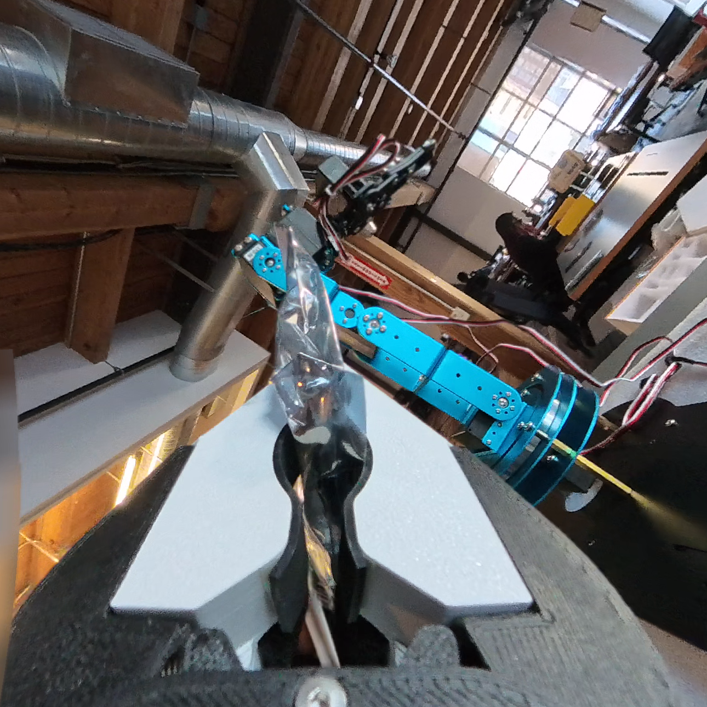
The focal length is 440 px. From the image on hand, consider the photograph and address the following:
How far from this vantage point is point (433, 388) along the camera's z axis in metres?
0.362

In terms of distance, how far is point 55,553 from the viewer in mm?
3521

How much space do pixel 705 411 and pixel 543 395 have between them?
0.275 feet

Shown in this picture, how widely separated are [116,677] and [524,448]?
0.259m

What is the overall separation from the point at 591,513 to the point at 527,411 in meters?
0.077

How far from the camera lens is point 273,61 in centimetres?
322.6

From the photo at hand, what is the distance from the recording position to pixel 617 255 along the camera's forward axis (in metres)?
2.097

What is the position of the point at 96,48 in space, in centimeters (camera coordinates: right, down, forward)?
(-90.6, -104.6, 162.0)

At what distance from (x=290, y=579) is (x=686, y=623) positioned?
201mm

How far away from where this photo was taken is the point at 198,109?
2.318 meters

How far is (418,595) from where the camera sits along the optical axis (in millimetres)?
63

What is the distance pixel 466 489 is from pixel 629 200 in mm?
2776

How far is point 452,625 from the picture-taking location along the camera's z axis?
2.34 inches

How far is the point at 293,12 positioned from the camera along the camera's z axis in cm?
310.6

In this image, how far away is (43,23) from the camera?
1.542 metres

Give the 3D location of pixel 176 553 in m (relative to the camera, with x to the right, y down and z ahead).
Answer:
(-0.029, 0.033, 0.067)

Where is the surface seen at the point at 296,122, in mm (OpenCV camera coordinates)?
(-537, -2066, 4292)
